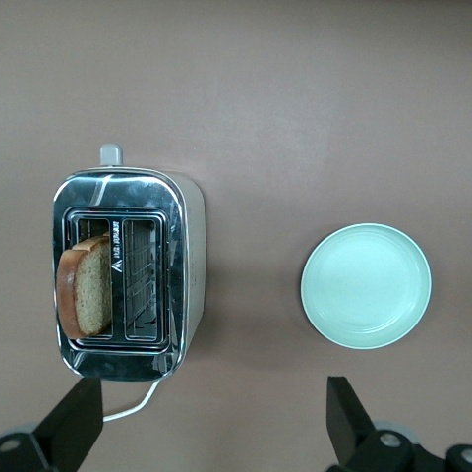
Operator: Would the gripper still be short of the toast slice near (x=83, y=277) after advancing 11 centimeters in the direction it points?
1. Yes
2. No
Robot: 1. Yes
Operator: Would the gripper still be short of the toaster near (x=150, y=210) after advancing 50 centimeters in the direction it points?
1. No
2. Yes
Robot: 1. No
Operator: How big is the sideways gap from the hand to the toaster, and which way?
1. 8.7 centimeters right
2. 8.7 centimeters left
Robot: 2. 8.7 centimeters left
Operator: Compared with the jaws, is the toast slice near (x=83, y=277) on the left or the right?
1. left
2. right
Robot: 1. left
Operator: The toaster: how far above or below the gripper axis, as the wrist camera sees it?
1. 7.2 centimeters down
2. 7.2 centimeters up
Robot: 2. 7.2 centimeters up
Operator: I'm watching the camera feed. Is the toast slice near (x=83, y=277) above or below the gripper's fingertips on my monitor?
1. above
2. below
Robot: 1. above
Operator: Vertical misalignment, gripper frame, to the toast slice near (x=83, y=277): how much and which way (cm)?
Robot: 0.2 centimeters up
